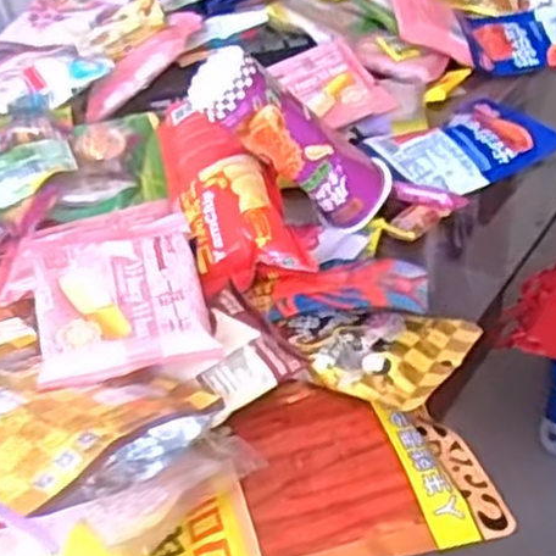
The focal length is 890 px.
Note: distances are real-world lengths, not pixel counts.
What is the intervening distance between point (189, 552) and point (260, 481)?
57mm

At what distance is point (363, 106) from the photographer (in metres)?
0.858

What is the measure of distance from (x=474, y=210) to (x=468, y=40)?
282mm

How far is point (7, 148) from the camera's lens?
29.64 inches

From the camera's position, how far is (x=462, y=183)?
0.789 m

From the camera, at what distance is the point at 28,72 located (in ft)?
2.478

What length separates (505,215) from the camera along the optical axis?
1198 mm

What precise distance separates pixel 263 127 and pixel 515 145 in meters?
0.278

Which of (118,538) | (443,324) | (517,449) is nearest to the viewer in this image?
(118,538)

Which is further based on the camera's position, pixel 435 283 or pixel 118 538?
pixel 435 283

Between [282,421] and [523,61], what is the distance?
1.905ft

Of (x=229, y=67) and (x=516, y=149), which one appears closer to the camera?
(x=229, y=67)

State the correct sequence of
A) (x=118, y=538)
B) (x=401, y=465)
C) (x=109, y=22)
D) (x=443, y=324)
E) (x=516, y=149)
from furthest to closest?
(x=109, y=22) → (x=516, y=149) → (x=443, y=324) → (x=401, y=465) → (x=118, y=538)

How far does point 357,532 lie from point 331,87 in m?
0.498

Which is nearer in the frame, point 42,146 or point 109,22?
point 42,146

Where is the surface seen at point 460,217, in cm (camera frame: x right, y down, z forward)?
(24.1, -7.9, 118.3)

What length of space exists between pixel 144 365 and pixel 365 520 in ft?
0.503

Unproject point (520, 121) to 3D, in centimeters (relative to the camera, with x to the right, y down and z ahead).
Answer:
(22.7, -14.7, 84.4)

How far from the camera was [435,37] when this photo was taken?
96.6 centimetres

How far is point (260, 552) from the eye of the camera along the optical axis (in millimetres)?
472

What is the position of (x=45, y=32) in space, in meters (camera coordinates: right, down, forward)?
(-0.253, -0.268, 0.990)

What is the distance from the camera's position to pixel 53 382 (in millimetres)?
504

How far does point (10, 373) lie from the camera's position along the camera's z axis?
0.523 meters
